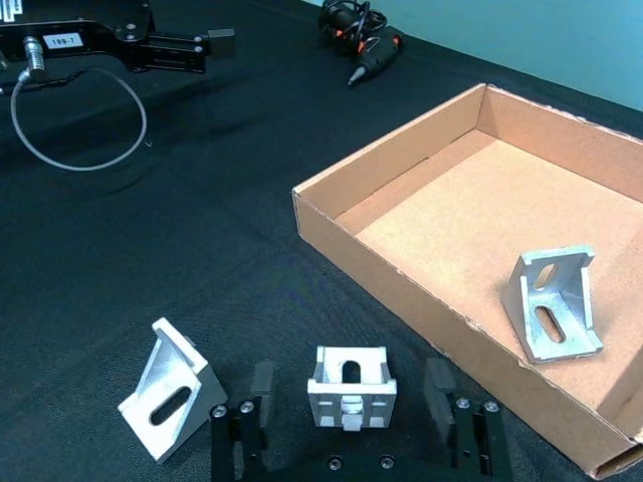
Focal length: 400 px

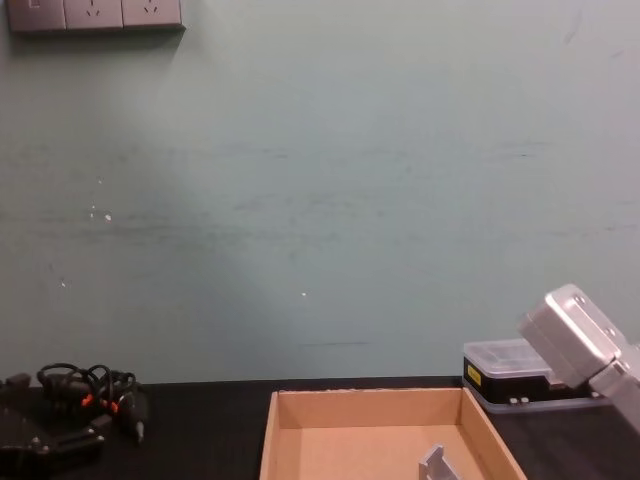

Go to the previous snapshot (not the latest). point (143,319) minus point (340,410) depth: 6.3 cm
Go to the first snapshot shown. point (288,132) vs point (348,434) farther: point (288,132)
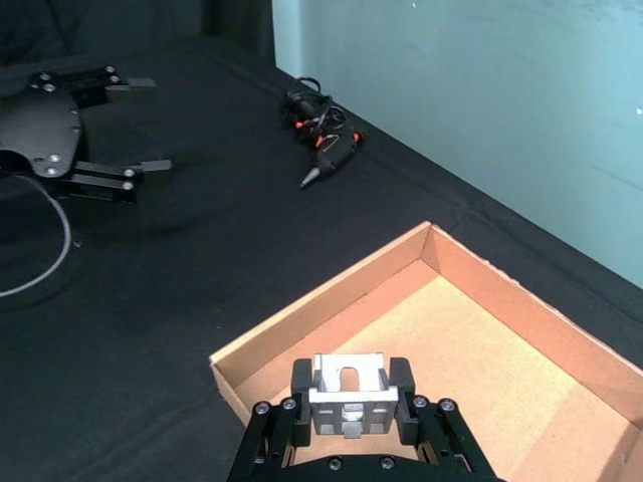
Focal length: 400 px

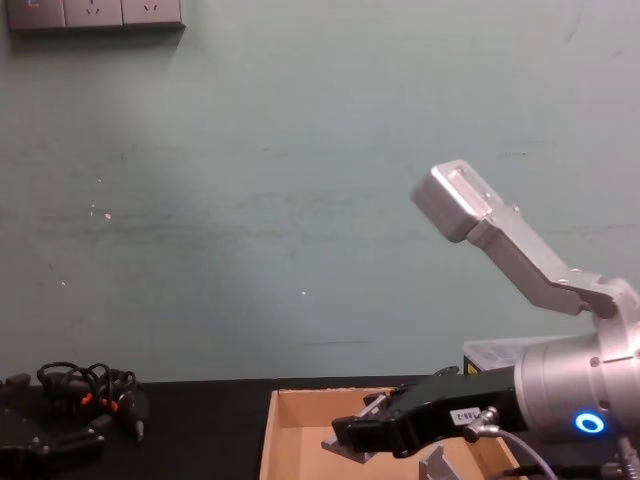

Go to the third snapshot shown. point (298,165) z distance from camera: 43.6 cm
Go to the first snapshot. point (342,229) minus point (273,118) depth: -16.1 cm
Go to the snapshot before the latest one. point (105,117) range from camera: 47.7 cm
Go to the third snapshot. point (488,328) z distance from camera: 30.0 cm
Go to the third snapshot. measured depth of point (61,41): 66.4 cm
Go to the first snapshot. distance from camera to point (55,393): 20.1 cm
